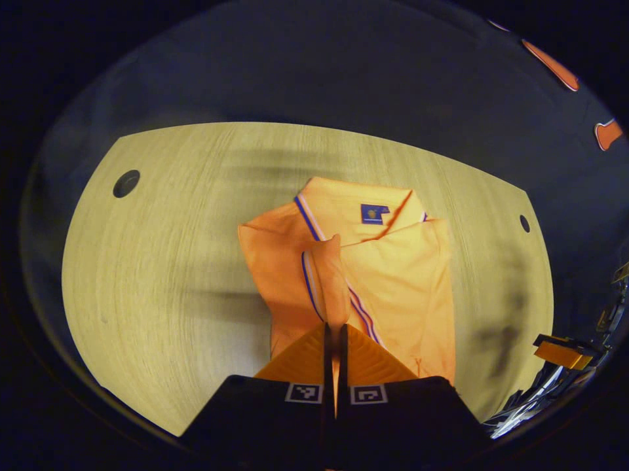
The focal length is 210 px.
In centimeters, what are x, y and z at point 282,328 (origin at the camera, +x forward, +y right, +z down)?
(19.0, -3.5, 10.5)

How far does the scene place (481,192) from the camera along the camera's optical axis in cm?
32.8

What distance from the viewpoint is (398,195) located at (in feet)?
0.915

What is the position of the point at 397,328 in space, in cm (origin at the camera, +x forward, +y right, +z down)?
(20.0, 9.0, 11.9)

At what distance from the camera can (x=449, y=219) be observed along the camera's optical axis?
0.923 feet

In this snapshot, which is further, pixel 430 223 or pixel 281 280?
pixel 430 223

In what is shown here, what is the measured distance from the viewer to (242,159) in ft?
0.913

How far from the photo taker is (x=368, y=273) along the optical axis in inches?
8.78

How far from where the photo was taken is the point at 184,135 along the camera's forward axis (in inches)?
11.27

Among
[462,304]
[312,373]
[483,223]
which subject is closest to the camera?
[312,373]

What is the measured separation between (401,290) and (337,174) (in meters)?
0.195

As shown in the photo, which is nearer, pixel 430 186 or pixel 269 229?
pixel 269 229

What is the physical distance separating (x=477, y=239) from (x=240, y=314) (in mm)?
368

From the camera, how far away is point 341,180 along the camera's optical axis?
28.2cm

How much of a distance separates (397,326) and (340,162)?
26.5 cm

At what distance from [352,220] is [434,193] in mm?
169

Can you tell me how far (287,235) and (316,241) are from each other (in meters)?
0.033

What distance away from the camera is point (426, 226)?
0.259m

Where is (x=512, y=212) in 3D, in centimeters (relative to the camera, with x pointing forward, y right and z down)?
(32.9, 46.5, -7.0)

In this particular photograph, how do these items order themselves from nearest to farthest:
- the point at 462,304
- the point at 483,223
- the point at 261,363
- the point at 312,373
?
the point at 312,373 < the point at 261,363 < the point at 462,304 < the point at 483,223

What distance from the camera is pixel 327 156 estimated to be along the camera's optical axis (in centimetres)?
30.0

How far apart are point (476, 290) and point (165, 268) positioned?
42.5cm

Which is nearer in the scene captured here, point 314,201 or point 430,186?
point 314,201
